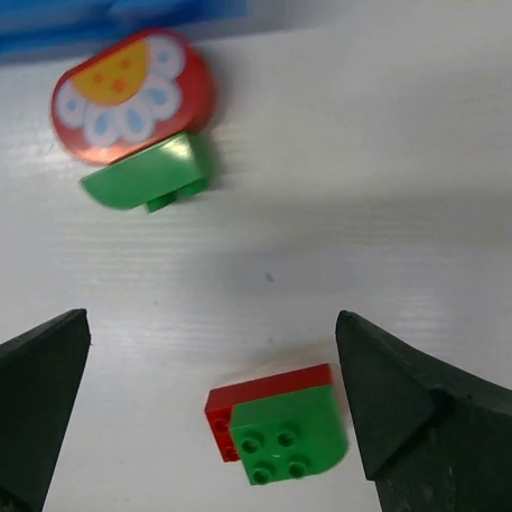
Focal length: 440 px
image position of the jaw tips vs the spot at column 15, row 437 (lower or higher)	higher
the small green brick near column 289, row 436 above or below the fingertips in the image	below
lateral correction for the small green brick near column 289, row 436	right
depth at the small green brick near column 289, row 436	18.9 centimeters
